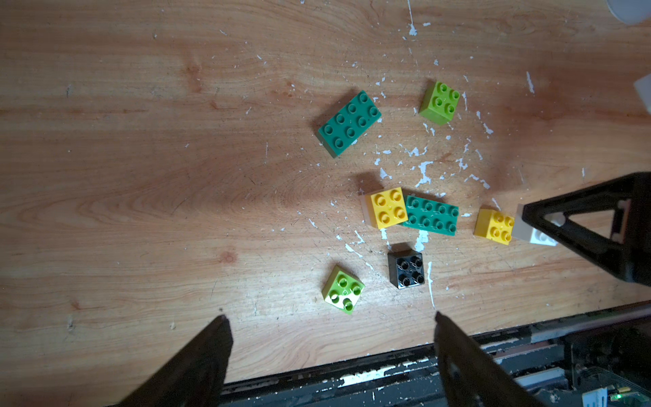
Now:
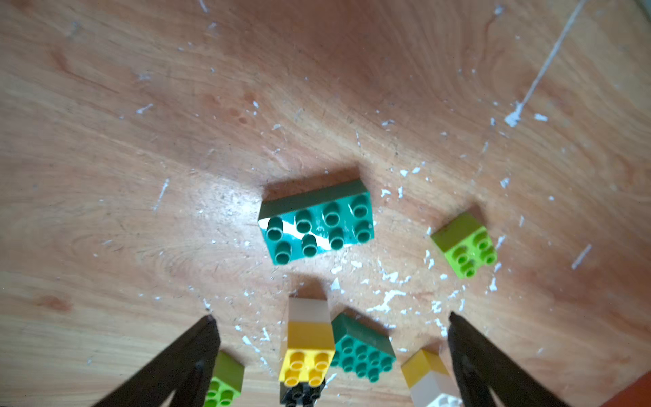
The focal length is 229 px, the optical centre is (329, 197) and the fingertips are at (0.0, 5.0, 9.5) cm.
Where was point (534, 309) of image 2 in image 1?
[537, 135]
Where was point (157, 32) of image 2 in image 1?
[246, 76]
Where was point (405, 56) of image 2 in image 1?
[344, 33]
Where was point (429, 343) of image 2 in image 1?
[482, 200]
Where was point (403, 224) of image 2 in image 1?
[397, 112]
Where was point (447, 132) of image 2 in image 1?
[385, 53]
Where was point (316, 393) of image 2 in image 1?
[419, 271]
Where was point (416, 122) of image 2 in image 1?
[367, 57]
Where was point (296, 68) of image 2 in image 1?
[302, 61]
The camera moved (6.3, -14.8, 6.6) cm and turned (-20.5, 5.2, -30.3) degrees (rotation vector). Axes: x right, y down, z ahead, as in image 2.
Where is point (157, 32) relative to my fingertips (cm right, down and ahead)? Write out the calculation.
Match in image 1: (246, 76)
Lens distortion: small
Without the rotation = (246, 76) rotated by (20.5, -5.2, 30.3) degrees = (317, -112)
Parallax in x = 317 - 157 = 160 px
Pixels from centre = 317 - 329 = -12 px
Depth = (focal length * move right - pixels from centre * move ahead) / parallax = (229 * 6.3 - (-12) * 6.6) / 160 = (1442.7 - (-79.2)) / 160 = 1521.9 / 160 = 9.5 cm
Right of the camera ~ -7.2 cm
Down from the camera ~ -6.4 cm
Offset = (right, down, depth) - fingertips = (-7.2, -6.4, 9.5) - (0.0, 5.0, 9.5) = (-7.2, -11.4, 0.0) cm
Between the fingers? no
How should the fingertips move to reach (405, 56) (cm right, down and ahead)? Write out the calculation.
Match in image 1: (344, 33)
Lens distortion: small, but non-square pixels can throw off triangulation
Estimated depth ~ 12.0 cm
Right of the camera ~ 4.0 cm
Down from the camera ~ -6.9 cm
Offset = (right, down, depth) - fingertips = (4.0, -6.9, 12.0) - (0.0, 5.0, 9.5) = (4.0, -11.9, 2.5) cm
Between the fingers? no
